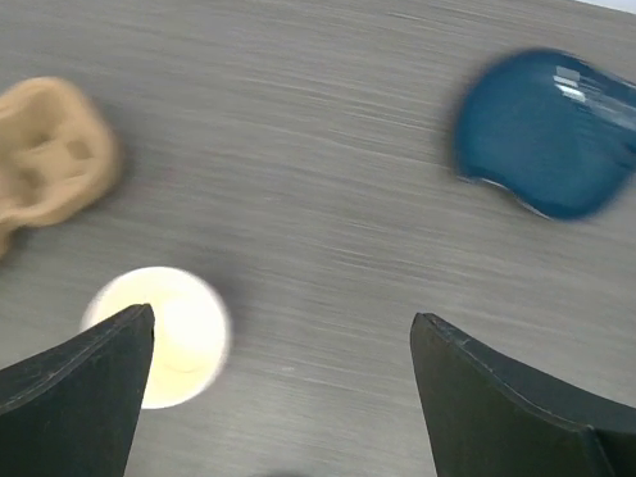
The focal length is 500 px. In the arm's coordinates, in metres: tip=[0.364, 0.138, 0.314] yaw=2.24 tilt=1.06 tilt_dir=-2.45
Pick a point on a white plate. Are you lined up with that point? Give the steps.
White plate: at (191, 330)
Where the gripper would land if it went straight down: (292, 348)
Gap right in the image ~ -0.062 m
Gap up in the image ~ 0.008 m
Image right, in the arm's axes = (cos(yaw), sin(yaw)) = (cos(2.24), sin(2.24)) = (-0.620, 0.784)
Image up, in the arm's axes = (-sin(yaw), cos(yaw)) = (-0.784, -0.620)
Move = gap right * image right + gap up * image up = -0.062 * (-0.620, 0.784) + 0.008 * (-0.784, -0.620) = (0.032, -0.054) m
New position = tip + move = (0.364, 0.138) + (0.032, -0.054) = (0.396, 0.084) m
Distance to move = sqrt(0.032**2 + (-0.054)**2) = 0.063 m
Lined up (within 0.02 m)? 0.063 >= 0.02, so no
